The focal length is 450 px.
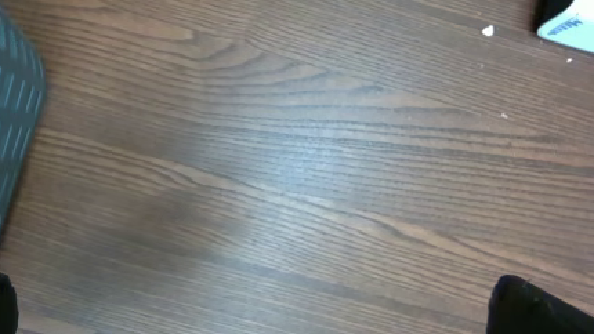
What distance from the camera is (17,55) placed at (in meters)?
0.27

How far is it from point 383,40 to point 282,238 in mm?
211

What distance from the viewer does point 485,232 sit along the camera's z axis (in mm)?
457

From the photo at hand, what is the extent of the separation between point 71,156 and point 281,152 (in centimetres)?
19.0

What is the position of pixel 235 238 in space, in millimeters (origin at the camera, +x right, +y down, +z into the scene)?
(-57, 65, 411)

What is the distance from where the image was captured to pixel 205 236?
40.6 cm

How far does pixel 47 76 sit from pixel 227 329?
28.1cm

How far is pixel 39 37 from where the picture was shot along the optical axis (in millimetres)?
375

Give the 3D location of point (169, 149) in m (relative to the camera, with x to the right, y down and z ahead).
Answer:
(-0.117, -0.016, 0.399)

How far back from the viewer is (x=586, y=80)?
0.48 metres

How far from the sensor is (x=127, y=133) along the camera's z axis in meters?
0.39

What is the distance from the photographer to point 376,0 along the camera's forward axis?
1.427 feet

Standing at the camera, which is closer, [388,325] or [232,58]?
[232,58]

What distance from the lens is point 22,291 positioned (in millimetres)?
375

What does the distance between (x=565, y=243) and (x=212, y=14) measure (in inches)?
16.09

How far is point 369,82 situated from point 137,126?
0.22 meters

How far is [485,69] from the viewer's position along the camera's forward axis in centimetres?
45.6

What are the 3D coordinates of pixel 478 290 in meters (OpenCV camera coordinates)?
(0.171, 0.117, 0.456)

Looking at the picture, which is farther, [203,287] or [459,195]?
[459,195]

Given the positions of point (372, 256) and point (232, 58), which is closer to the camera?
point (232, 58)

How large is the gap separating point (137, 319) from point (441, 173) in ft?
1.03
